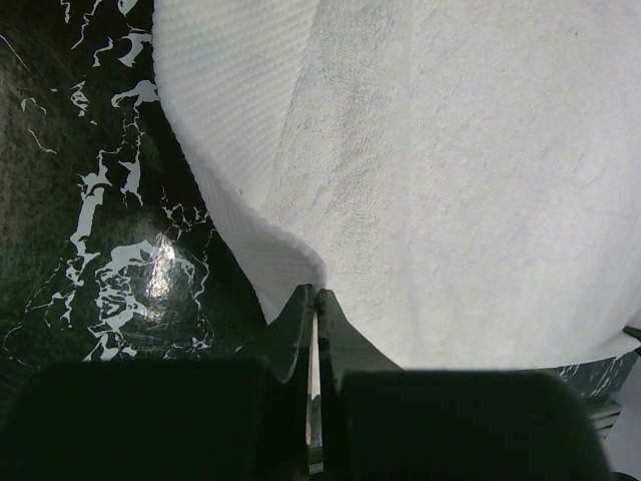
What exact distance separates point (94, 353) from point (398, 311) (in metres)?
0.213

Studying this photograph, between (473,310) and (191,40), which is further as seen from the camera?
(473,310)

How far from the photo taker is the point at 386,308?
0.307 m

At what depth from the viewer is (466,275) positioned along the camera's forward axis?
0.344 meters

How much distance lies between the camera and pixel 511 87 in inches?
11.11

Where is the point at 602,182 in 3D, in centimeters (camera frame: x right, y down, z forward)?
(29.1, -6.4, 40.1)

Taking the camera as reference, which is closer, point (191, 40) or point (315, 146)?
point (191, 40)

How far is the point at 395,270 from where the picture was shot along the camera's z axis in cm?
29.6

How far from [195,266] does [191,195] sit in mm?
40

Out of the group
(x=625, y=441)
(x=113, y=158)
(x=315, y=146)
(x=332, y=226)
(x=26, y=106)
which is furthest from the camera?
(x=625, y=441)

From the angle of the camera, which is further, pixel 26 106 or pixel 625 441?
pixel 625 441

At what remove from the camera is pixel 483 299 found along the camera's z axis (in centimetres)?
37.2

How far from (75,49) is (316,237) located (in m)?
0.153

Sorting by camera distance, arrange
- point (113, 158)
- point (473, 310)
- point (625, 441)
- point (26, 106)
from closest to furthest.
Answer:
1. point (26, 106)
2. point (113, 158)
3. point (473, 310)
4. point (625, 441)

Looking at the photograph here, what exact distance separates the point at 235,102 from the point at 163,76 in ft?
0.114

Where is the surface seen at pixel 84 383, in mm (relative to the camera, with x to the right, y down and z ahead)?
(-24, 14, 40)

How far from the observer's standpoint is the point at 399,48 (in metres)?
0.227

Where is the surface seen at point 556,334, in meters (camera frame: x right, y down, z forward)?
(0.293, 0.113, 0.484)

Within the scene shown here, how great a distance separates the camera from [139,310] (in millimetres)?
208

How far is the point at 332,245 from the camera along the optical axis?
0.844 ft

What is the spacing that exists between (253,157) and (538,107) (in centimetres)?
23.7

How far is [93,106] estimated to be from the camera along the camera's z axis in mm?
165
